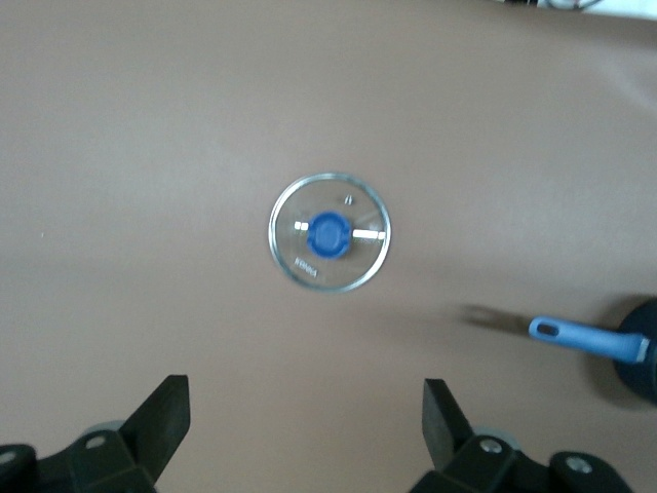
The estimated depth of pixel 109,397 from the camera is 59.3 cm.
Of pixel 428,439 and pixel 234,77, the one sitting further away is pixel 234,77.
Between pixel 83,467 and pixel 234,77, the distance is 55.6 cm.
